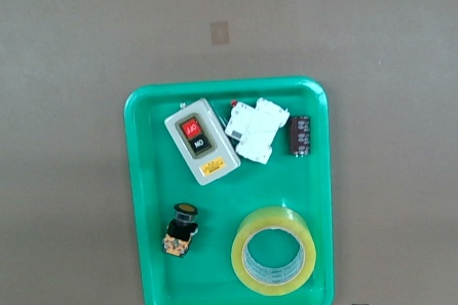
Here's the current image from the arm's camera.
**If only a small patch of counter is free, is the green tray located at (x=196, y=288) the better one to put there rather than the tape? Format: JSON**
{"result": "no"}

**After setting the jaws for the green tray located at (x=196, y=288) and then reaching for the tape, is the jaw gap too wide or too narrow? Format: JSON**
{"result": "too wide"}

